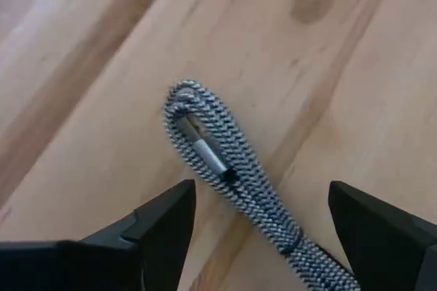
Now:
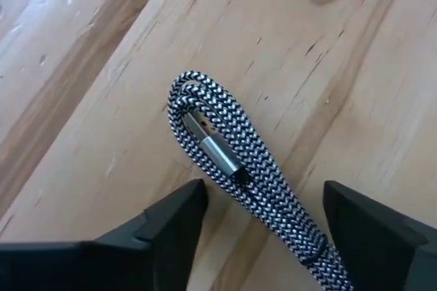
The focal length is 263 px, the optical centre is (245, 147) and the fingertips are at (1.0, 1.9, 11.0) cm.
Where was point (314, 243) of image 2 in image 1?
[291, 235]
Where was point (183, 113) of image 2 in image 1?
[179, 117]
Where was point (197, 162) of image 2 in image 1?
[189, 162]
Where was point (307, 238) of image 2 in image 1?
[286, 231]
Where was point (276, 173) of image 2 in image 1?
[261, 173]
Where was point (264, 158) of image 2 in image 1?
[251, 160]
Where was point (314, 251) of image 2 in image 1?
[291, 243]
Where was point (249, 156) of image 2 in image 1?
[237, 157]
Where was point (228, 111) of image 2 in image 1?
[220, 117]
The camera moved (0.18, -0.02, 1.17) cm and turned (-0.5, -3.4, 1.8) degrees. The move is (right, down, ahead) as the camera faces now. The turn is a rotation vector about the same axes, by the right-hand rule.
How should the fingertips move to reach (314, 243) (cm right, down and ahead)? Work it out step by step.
In image 1: (291, 235)
Lens distortion: small
With the camera's turn undone = (291, 235) rotated by (0.5, 3.4, -1.8) degrees = (310, 232)
Shift in y = 232 - 243 = -11 px
Pixels from centre = 232 - 147 = 85 px
Depth = (focal length * move down - pixels from centre * move ahead) / shift = (263 * (-0.02) - 85 * 1.17) / (-11) = (-5.26 - 99.45) / (-11) = -104.71 / (-11) = 9.5 cm
Right of the camera = (x - centre x) * depth / focal length = (314 - 245) * 9.5 / 263 = 2.5 cm
Down from the camera = (y - centre y) * depth / focal length = (243 - 147) * 9.5 / 263 = 3.5 cm
From the fingertips = (right, down, depth) - fingertips = (2.5, 3.5, 9.5) - (1.0, 1.9, 11.0) = (1.5, 1.6, -1.5) cm
Between the fingers? maybe
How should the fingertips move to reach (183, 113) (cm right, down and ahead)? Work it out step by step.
In image 1: (179, 117)
Lens distortion: small
With the camera's turn undone = (179, 117) rotated by (0.5, 3.4, -1.8) degrees = (194, 117)
Shift in x = 194 - 183 = 11 px
Pixels from centre = 194 - 245 = -51 px
Depth = (focal length * move right - pixels from centre * move ahead) / shift = (263 * 0.18 - (-51) * 1.17) / 11 = (47.34 - (-59.67)) / 11 = 107.01 / 11 = 9.7 cm
Right of the camera = (x - centre x) * depth / focal length = (183 - 245) * 9.7 / 263 = -2.3 cm
Down from the camera = (y - centre y) * depth / focal length = (113 - 147) * 9.7 / 263 = -1.3 cm
From the fingertips = (right, down, depth) - fingertips = (-2.3, -1.3, 9.7) - (1.0, 1.9, 11.0) = (-3.3, -3.2, -1.3) cm
Between the fingers? no
